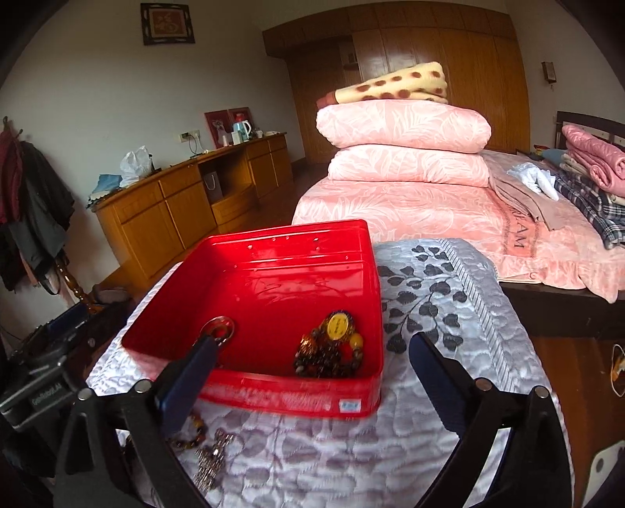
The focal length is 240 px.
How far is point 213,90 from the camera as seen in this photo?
2020 millimetres

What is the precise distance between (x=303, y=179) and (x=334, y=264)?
296.6 cm

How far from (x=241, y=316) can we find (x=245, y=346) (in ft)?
0.175

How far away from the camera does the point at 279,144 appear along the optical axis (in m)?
2.580

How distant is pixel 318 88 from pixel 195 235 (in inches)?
126.00

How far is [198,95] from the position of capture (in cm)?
186.8

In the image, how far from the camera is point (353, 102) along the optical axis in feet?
2.466

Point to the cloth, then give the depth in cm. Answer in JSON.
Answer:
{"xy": [429, 312], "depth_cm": 24.4}

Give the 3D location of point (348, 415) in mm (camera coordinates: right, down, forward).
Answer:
(27, 115, 159)

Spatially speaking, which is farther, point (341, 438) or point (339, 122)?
point (339, 122)

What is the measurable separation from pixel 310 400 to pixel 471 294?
0.751 ft

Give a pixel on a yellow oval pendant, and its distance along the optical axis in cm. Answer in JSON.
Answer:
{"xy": [338, 326], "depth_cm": 23.4}

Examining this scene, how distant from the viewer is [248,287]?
1.139 feet

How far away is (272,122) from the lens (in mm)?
3064

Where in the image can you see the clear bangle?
[219, 326]

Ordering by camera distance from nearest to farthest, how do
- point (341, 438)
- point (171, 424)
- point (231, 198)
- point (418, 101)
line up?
point (171, 424) < point (341, 438) < point (418, 101) < point (231, 198)

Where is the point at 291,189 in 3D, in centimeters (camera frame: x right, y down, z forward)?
(-24.8, -90.8, 272.8)

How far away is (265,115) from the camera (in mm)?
2903

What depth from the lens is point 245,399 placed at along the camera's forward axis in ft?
0.548

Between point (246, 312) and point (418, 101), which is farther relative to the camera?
point (418, 101)
